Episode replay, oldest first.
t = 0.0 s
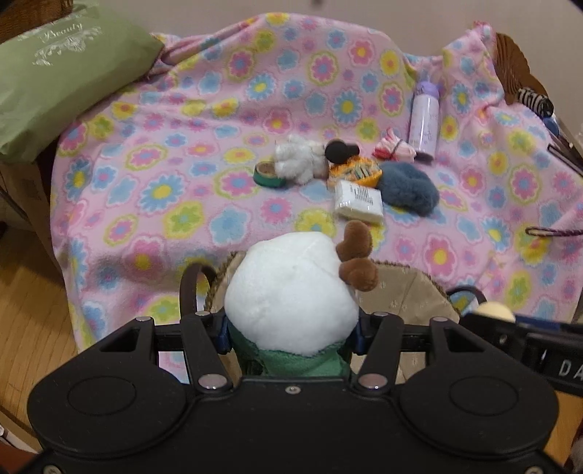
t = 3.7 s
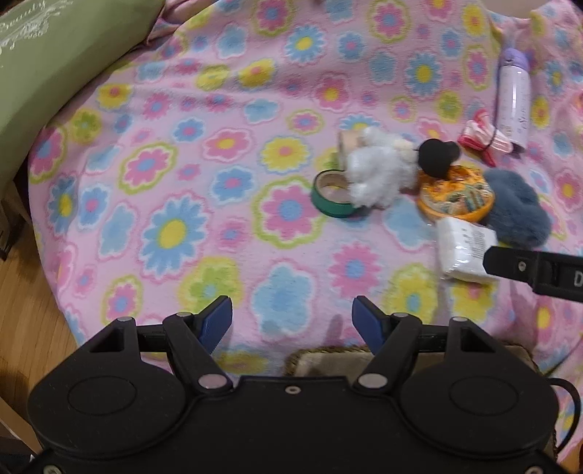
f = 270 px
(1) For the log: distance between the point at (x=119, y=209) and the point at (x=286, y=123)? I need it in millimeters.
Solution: Approximately 224 mm.
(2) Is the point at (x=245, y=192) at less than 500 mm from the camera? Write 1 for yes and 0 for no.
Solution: 1
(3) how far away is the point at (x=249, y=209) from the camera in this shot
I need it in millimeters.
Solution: Approximately 240 mm.
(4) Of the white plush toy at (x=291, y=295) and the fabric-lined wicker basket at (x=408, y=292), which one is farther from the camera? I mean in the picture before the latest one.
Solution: The fabric-lined wicker basket.
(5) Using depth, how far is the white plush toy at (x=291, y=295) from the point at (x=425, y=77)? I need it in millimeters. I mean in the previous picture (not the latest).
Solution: Approximately 675 mm.
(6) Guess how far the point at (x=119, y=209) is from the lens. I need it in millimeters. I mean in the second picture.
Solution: Approximately 235 mm.
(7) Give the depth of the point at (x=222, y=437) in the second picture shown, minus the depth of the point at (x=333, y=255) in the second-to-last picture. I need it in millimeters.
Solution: -59 mm.
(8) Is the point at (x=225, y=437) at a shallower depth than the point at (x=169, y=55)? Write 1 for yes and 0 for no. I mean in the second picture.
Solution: 1
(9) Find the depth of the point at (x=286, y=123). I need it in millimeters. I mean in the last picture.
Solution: Approximately 326 mm.
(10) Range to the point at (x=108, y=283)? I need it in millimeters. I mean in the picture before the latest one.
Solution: Approximately 272 mm.
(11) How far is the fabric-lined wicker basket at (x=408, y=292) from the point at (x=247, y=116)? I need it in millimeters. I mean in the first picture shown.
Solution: Approximately 446 mm.
